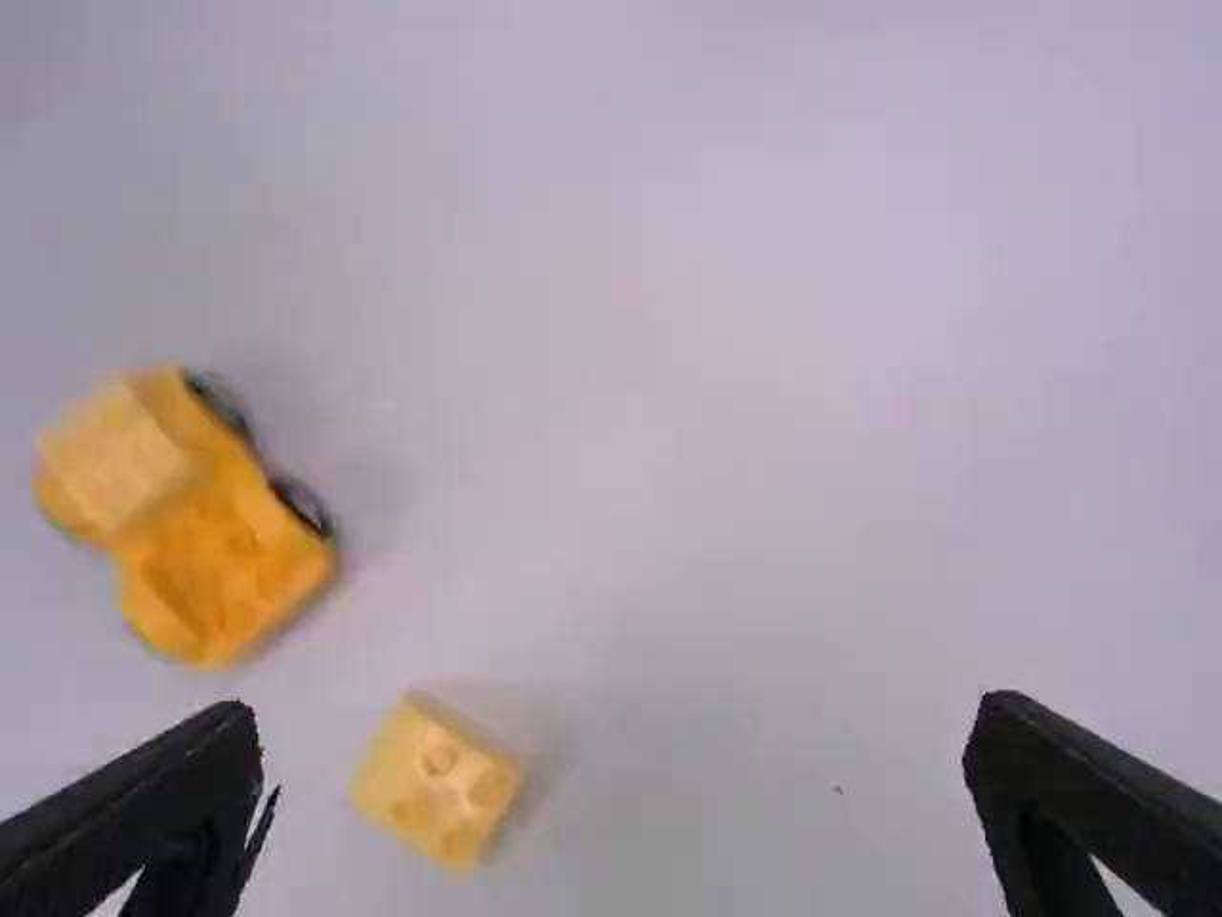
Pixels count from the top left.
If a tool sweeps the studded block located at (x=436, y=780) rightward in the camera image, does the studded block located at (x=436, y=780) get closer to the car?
no
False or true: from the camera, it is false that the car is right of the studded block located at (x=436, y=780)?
true
